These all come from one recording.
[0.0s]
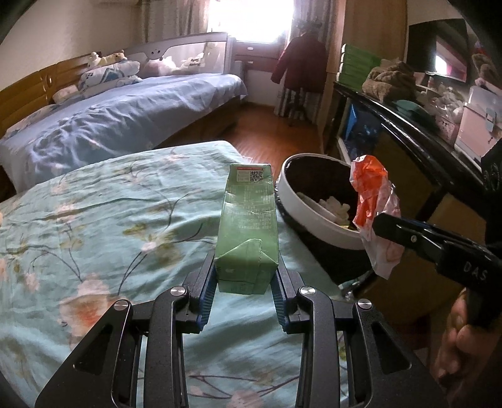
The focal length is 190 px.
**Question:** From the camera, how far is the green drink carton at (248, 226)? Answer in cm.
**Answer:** 10.4

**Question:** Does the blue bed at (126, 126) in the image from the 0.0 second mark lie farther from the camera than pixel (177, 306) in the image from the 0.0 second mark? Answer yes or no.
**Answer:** yes

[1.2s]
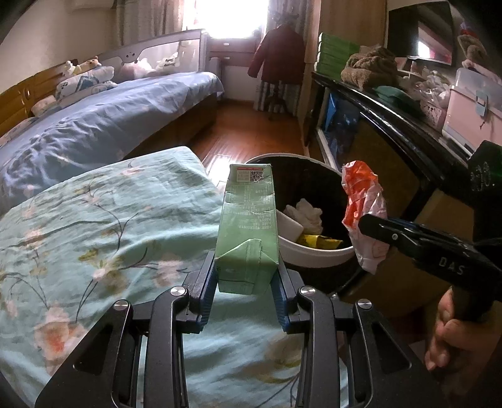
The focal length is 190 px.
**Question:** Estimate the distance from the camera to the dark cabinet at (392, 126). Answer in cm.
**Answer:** 28.2

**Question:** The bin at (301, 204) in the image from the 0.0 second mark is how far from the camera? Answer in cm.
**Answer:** 22.8

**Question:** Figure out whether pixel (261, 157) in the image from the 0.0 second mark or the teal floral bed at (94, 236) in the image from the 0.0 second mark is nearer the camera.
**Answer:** teal floral bed at (94, 236) in the image from the 0.0 second mark

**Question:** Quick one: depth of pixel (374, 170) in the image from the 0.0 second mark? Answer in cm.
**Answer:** 15.1

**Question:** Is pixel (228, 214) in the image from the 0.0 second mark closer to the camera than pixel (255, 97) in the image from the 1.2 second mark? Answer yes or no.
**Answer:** yes

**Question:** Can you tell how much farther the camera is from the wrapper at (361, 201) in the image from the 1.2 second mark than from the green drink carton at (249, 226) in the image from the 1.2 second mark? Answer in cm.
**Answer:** 5.9

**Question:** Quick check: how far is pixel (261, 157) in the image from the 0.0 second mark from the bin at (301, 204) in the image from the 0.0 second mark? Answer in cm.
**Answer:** 121.5

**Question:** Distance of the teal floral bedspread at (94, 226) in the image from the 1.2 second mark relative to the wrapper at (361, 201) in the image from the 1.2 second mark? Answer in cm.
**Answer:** 33.3

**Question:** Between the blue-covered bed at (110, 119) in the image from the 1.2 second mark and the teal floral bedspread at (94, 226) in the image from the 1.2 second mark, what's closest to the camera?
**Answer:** teal floral bedspread

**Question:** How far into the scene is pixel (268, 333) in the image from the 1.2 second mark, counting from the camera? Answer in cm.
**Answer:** 14.7

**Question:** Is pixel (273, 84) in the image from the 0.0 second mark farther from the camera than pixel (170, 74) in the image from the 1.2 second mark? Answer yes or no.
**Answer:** yes

